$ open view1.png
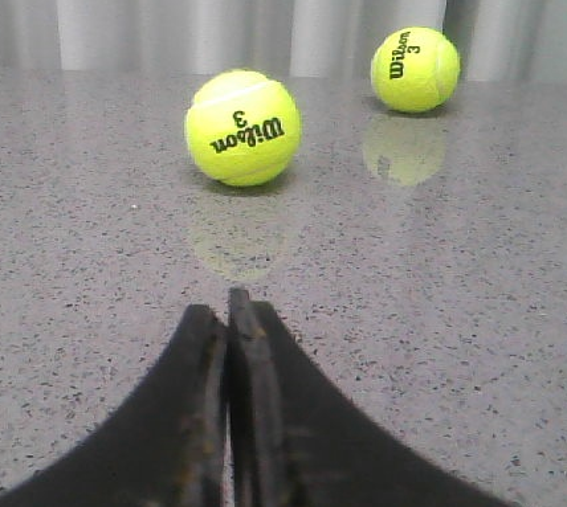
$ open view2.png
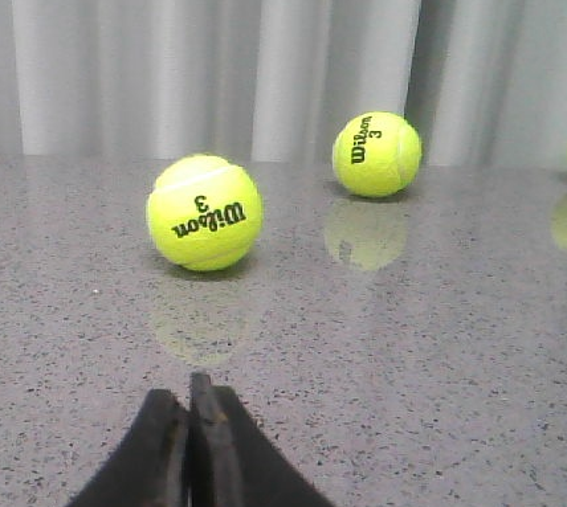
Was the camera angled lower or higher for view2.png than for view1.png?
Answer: higher
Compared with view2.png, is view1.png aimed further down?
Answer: yes
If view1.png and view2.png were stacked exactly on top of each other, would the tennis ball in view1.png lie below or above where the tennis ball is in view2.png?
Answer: above
